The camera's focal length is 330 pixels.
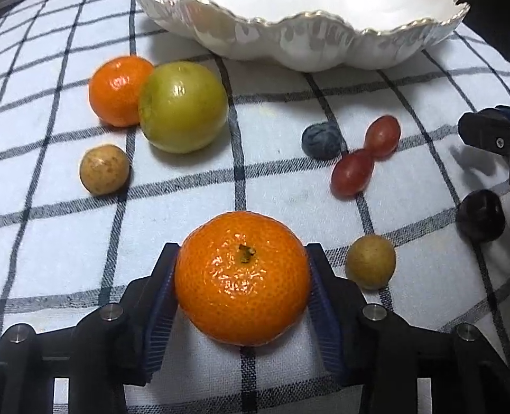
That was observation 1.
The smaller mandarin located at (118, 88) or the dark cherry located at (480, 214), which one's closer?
The dark cherry
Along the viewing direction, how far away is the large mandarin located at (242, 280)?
9.2 cm
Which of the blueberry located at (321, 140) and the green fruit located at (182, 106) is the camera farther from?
The blueberry
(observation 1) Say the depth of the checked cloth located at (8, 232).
14.2 cm
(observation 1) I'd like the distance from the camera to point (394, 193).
16.2 cm
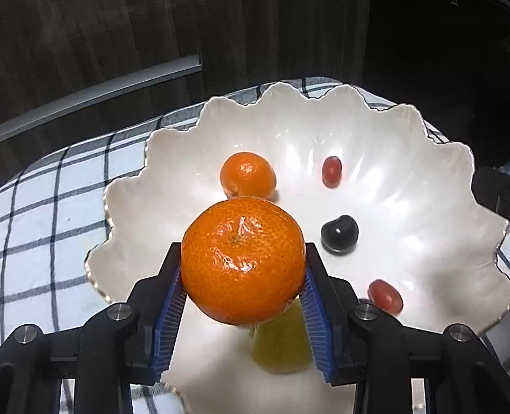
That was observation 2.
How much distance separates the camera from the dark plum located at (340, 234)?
23.4 cm
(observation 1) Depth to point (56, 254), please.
14.0 cm
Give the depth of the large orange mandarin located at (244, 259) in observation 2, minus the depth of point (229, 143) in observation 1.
-8.2 cm
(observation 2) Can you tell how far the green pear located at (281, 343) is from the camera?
16.8 cm
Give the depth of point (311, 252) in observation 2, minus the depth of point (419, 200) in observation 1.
-4.4 cm
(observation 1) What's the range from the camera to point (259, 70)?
21.1 cm
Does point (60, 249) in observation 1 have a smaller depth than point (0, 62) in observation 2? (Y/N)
Y
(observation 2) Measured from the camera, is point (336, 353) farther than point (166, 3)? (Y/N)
N
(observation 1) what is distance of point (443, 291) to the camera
13.4 cm
